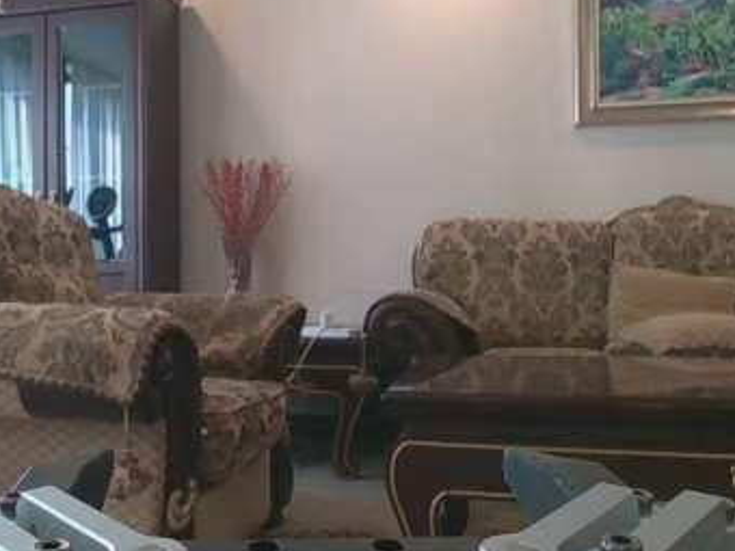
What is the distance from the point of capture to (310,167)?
3925 millimetres

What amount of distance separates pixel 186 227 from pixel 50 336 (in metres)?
2.558

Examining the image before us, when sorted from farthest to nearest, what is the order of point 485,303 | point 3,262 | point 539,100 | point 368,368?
point 539,100, point 485,303, point 368,368, point 3,262

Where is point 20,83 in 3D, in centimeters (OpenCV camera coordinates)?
(-158.8, -88.4, 373.3)

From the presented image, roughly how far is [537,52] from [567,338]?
4.152ft

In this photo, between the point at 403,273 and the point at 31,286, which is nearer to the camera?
the point at 31,286

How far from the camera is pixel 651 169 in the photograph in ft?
12.168

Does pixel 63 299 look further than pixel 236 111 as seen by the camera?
No

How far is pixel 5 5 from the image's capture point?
3.699 metres

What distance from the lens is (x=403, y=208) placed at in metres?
3.859

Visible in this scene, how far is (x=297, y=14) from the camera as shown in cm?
394.2

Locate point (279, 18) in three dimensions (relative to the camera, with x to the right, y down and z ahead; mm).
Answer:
(-414, -1204, 3954)

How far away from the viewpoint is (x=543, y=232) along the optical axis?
350.2cm

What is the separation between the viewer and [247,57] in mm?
3977

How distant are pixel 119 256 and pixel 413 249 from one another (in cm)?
130.2

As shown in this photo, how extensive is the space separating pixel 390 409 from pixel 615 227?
2117 millimetres

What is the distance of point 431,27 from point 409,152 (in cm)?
56.6

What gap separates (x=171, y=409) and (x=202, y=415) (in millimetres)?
149

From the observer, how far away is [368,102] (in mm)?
3890

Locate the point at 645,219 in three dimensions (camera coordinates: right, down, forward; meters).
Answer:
(1.078, -0.222, 3.498)

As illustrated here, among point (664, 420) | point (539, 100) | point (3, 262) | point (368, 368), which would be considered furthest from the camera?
point (539, 100)

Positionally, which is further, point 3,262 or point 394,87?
point 394,87

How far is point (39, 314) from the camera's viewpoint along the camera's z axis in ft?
5.103
